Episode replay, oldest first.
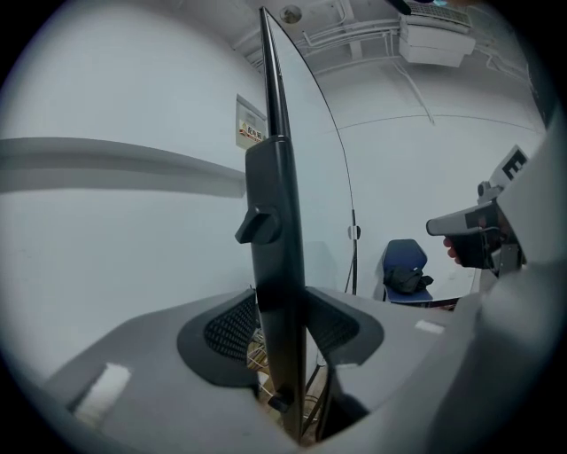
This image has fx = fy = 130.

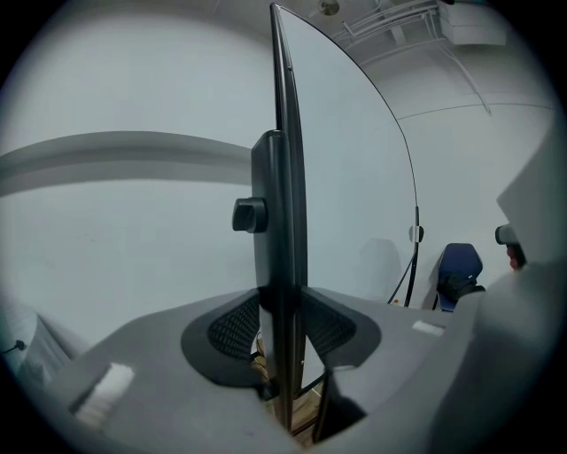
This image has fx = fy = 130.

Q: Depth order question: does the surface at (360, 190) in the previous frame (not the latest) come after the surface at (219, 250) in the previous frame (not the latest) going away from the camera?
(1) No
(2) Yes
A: 2
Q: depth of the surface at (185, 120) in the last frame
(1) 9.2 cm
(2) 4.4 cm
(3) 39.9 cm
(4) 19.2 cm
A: 3
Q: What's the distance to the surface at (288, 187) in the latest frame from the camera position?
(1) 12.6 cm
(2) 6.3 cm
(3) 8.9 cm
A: 3
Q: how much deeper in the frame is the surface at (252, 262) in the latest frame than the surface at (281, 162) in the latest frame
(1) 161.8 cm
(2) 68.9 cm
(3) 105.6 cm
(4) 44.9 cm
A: 2
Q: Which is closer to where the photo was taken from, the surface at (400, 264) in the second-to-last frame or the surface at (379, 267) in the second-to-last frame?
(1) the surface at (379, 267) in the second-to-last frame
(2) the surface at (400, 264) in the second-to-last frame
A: 2
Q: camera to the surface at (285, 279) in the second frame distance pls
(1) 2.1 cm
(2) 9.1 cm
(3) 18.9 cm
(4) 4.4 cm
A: 2
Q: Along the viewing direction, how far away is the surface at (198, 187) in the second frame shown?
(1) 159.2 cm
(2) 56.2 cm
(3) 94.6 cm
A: 2
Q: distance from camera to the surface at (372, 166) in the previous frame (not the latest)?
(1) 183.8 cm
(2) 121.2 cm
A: 2
